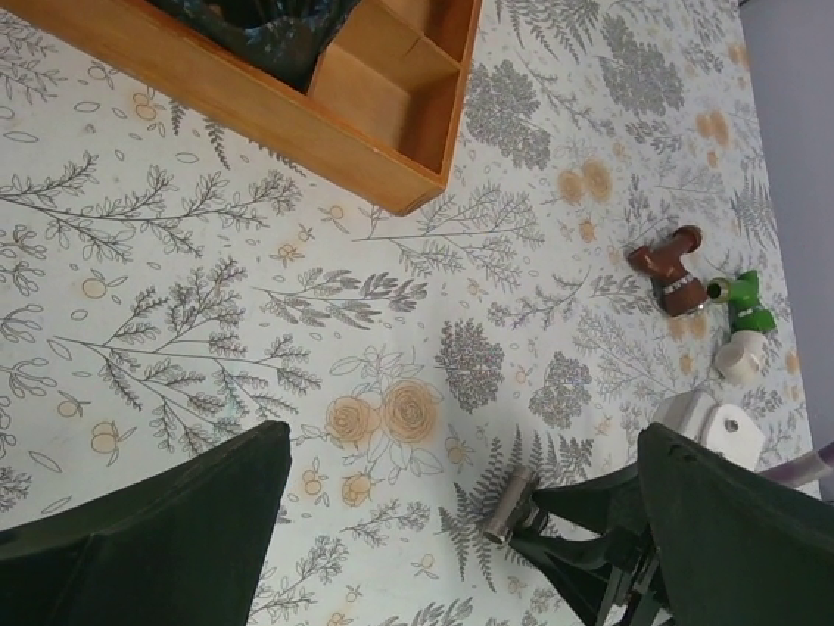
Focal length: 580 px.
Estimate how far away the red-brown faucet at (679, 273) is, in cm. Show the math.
Real size ≈ 6.5 cm
Edge pixels: (664, 245), (697, 308)
Size in the image = √((697 - 664)² + (308 - 245)²) = 71 px
Distance from the camera = focal length · real size / size in the image = 580 · 6.5 / 71 = 53.1 cm
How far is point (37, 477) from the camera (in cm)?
23.2
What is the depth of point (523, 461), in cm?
40.4
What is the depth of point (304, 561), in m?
0.297
